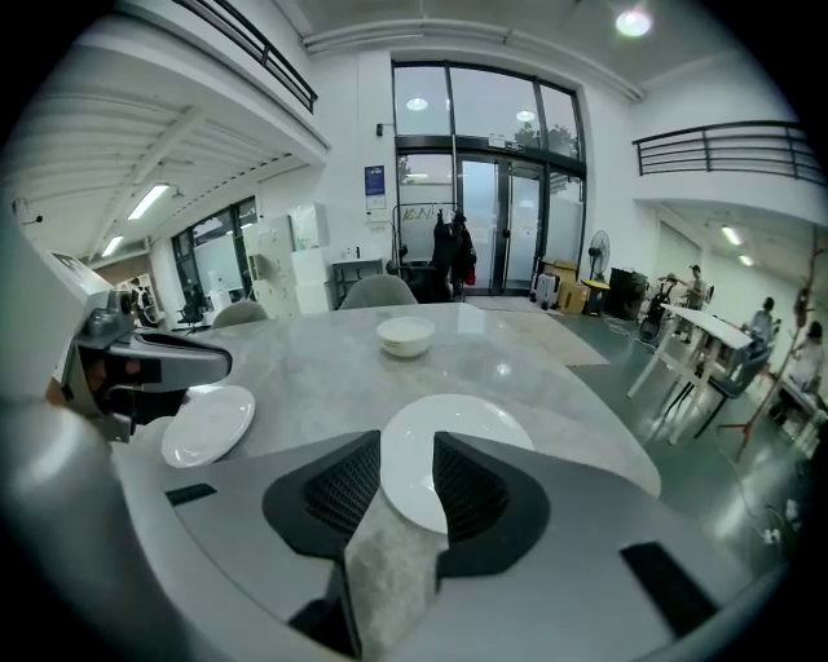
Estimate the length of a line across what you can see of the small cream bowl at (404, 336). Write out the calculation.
Real span ≈ 8.3 cm
Edge pixels: (379, 338), (431, 338)
Apparent span = 431 - 379 = 52 px
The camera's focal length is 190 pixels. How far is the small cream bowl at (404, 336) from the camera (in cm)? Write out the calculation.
Depth = focal length · real span / apparent span = 190 · 8.3 / 52 = 30.3 cm
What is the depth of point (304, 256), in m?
2.425
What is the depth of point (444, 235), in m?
1.789
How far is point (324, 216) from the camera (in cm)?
254.0
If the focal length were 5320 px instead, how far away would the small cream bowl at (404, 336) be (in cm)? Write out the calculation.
Depth = focal length · real span / apparent span = 5320 · 8.3 / 52 = 849.2 cm
